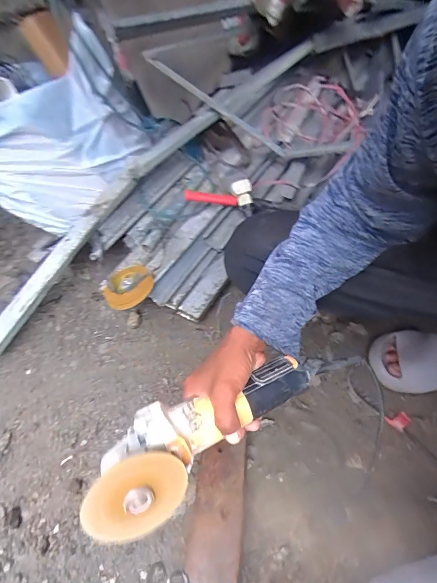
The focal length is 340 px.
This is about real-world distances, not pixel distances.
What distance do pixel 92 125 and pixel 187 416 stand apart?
2.193 ft

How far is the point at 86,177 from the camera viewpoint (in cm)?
77.3

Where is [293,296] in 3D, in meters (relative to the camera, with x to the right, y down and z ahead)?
(0.093, 0.006, 0.424)

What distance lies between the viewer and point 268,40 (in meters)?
1.024

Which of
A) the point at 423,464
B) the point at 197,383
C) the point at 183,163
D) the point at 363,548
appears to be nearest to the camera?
the point at 197,383

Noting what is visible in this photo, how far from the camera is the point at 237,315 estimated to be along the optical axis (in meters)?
0.423

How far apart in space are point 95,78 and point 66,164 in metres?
0.194

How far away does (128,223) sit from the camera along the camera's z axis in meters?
0.832

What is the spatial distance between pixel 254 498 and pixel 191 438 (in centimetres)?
25.8

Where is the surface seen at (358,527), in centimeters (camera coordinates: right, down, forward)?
(21.5, 36.3, 52.5)

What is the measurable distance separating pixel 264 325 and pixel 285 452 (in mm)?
285

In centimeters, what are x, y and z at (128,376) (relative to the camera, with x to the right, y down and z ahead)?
(-18.7, 17.5, 70.7)

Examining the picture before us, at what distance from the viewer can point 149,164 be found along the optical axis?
80.6cm

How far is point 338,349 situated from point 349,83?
87.8 cm

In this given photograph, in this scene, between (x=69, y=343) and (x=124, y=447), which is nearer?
(x=124, y=447)

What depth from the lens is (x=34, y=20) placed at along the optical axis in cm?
64.2

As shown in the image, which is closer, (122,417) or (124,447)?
(124,447)

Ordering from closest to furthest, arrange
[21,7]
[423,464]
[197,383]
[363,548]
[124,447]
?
[124,447]
[197,383]
[363,548]
[423,464]
[21,7]

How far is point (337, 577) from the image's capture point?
0.497m

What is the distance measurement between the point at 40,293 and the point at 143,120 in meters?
0.500

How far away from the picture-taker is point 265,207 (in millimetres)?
831

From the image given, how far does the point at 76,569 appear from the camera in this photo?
0.521m

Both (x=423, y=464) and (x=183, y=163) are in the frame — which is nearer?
(x=423, y=464)
